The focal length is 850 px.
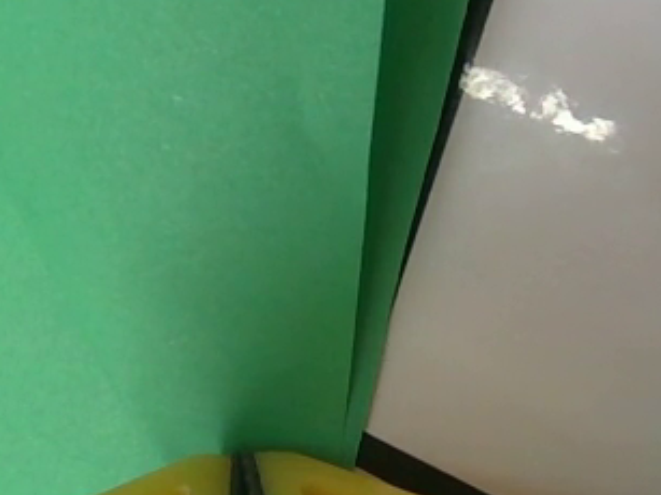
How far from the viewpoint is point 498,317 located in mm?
81

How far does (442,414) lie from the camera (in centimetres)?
8.5

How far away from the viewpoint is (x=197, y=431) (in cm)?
9.3

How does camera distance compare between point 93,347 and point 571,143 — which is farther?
point 93,347

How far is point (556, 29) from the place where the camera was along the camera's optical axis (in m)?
0.074

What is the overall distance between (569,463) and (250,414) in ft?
0.102

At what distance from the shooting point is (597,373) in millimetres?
79

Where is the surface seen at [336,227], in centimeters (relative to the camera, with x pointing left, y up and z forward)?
(0.0, 0.2, 8.1)

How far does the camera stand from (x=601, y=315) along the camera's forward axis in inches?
3.05

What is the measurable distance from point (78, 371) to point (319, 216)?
0.120 ft

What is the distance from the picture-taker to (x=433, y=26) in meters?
0.076

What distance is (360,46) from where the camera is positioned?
7.6cm

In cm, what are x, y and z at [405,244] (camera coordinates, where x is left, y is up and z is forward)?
(-0.7, 0.0, 8.3)

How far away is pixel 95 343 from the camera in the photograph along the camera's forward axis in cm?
9.5

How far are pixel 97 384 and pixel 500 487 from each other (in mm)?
45

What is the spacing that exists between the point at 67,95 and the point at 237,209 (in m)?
0.023

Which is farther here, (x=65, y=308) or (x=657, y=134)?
(x=65, y=308)

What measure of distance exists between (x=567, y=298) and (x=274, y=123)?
0.100 ft

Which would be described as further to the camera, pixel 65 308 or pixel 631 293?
pixel 65 308

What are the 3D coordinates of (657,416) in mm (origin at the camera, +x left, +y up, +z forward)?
(-28, -14, 77)
